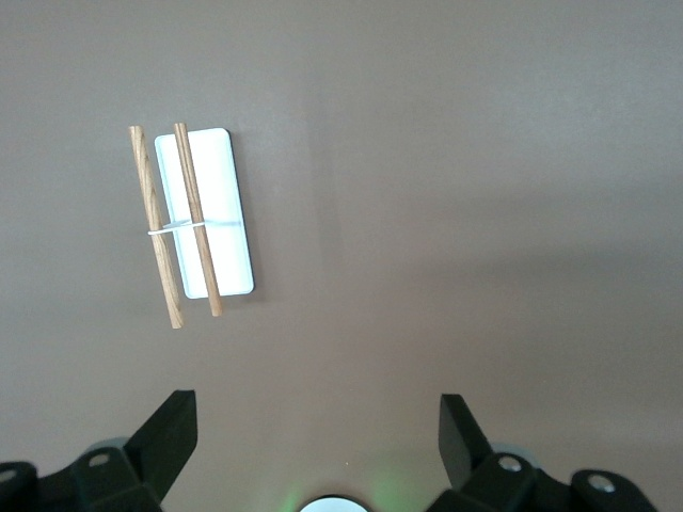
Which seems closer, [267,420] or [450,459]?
[450,459]

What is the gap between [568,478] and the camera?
0.68 metres

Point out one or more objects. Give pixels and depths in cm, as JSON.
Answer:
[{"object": "rack", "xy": [199, 222], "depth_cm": 50.7}]

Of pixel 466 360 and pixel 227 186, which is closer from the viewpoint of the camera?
pixel 227 186

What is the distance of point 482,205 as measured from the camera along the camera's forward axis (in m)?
0.59

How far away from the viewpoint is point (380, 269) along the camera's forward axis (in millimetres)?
614

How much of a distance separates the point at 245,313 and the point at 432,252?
298 millimetres

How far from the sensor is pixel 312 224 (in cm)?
60.4

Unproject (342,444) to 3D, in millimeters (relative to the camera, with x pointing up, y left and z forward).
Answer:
(-306, 5, 685)

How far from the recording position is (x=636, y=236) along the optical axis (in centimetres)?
58.7

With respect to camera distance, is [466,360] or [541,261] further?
[466,360]

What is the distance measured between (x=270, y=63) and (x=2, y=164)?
42.5cm

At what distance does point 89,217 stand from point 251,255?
25.1cm

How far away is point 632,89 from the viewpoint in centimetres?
54.3

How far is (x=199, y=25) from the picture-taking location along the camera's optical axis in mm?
549

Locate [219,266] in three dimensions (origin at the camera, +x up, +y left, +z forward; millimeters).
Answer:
(-8, 187, 617)

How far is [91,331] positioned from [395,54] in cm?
62.2

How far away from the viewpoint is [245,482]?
0.71 m
